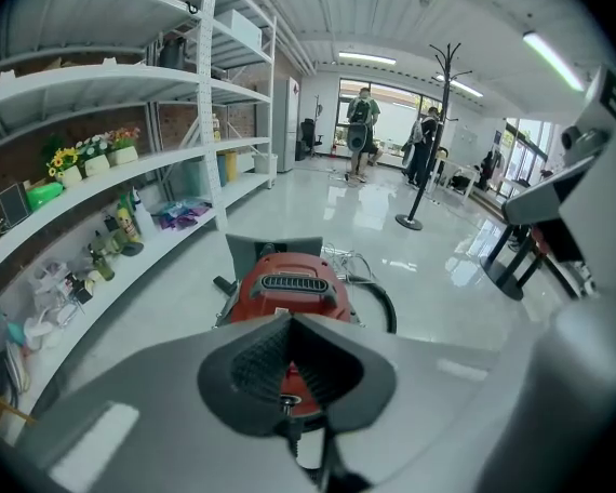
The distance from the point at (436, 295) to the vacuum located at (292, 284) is 98.7 cm.
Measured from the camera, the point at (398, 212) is 169.2 cm away.
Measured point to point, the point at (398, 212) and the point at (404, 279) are 107.4 cm apart.
